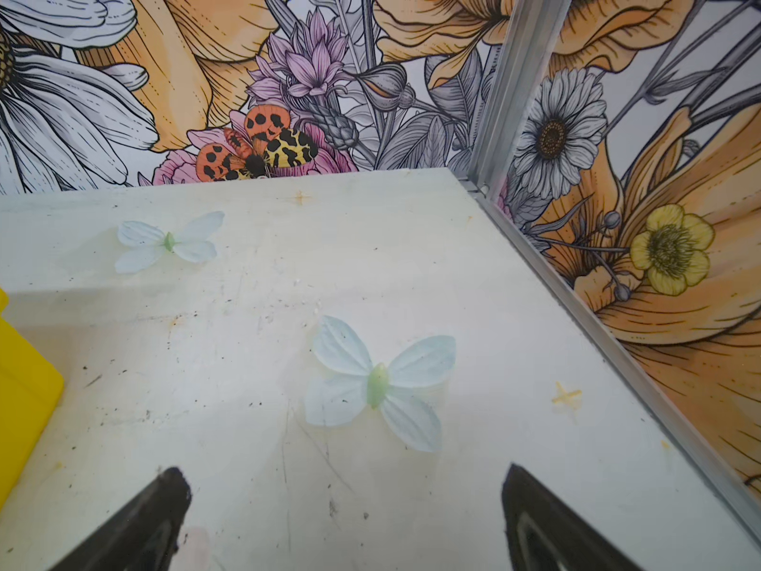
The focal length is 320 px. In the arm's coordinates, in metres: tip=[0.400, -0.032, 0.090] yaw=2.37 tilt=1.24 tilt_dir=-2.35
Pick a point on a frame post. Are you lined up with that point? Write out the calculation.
Frame post: pixel (508, 89)
Going straight down, the gripper lands at: (340, 541)
Error right in the picture ~ 0.201 m
Error up in the picture ~ 0.400 m
Picture right, in the arm's axes = (cos(yaw), sin(yaw)) = (cos(2.37), sin(2.37)) = (-0.717, 0.697)
Picture up, in the arm's axes = (-sin(yaw), cos(yaw)) = (-0.697, -0.717)
Move = error right * picture right + error up * picture up = 0.201 * (-0.717, 0.697) + 0.400 * (-0.697, -0.717) = (-0.423, -0.147) m
Goal = tip + move = (0.400, -0.032) + (-0.423, -0.147) = (-0.023, -0.179) m
Distance to move = sqrt((-0.423)**2 + (-0.147)**2) = 0.448 m
Lined up (within 0.02 m)? 0.448 >= 0.02, so no
